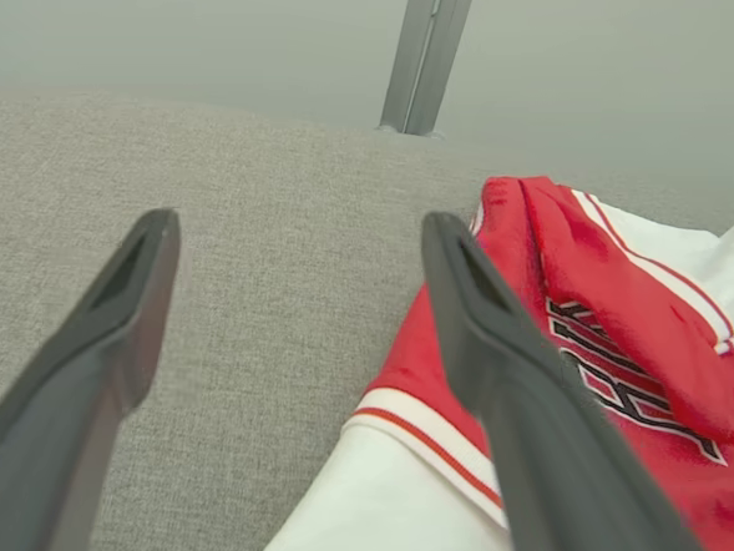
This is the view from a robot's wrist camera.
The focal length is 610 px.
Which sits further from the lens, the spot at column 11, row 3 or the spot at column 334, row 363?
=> The spot at column 11, row 3.
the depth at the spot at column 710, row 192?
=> 51.0 centimetres.
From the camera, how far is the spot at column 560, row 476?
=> 6.9 centimetres.
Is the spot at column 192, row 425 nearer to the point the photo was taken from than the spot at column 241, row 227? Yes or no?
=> Yes.
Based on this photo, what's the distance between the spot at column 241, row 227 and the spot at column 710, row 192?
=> 38.5 centimetres.
